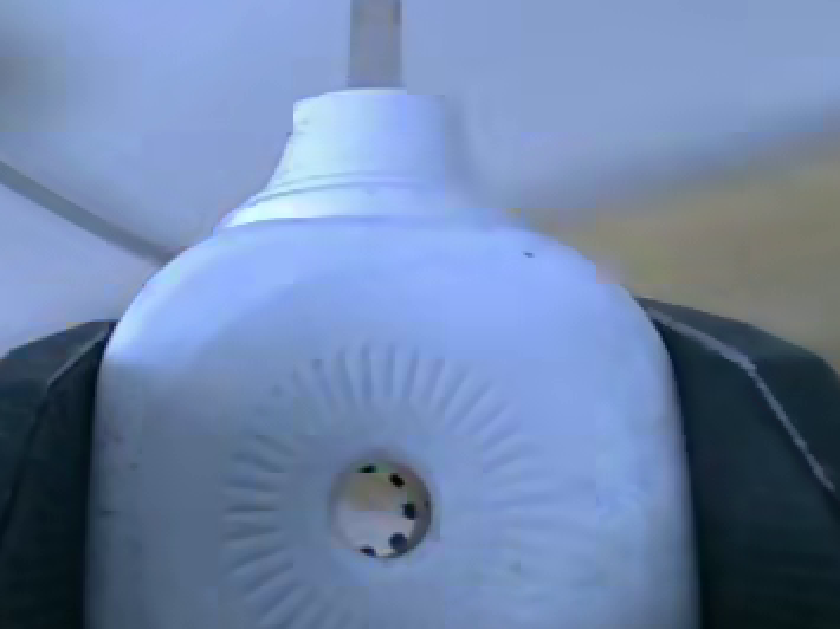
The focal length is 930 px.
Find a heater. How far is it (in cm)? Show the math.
Position in the image: (389, 507)
Opposite edges: (98, 405), (677, 405)
Apparent size = 677 - 98 = 579 px
Physical size ≈ 5.2 cm
Distance = focal length * physical size / apparent size = 930 * 5.2 / 579 = 8.4 cm
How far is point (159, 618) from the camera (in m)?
0.076
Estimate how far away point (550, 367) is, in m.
0.079
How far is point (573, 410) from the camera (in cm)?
7.8
